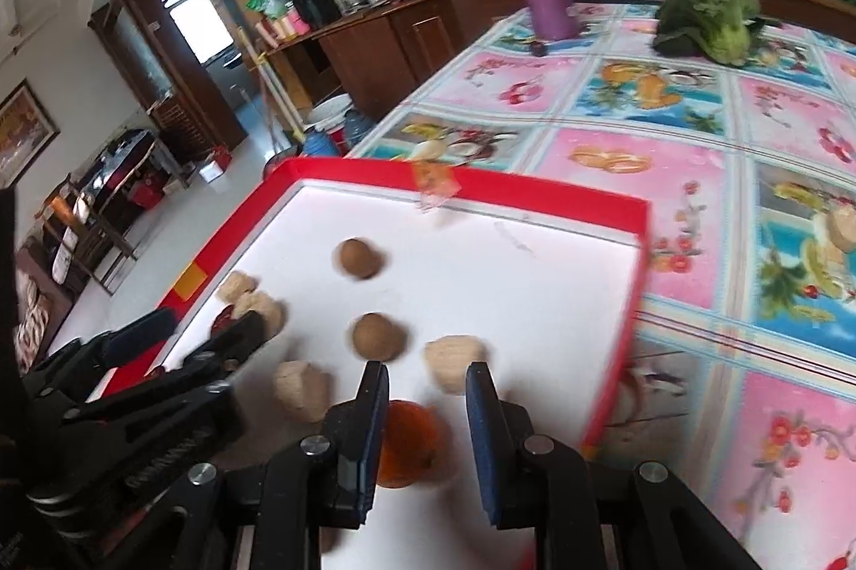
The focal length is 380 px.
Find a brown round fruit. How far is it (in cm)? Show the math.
Position in the image: (377, 339)
Edges: (352, 326), (401, 352)
Size in the image = sqrt((401 - 352)^2 + (352 - 326)^2) = 55 px
True size: about 2.5 cm
Distance from the camera = focal length * true size / size in the image = 380 * 2.5 / 55 = 17.3 cm
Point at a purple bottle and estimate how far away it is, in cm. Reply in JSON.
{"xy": [553, 15], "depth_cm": 35.8}
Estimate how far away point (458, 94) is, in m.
0.334
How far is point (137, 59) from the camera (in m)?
2.818
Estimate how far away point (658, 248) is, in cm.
16.5
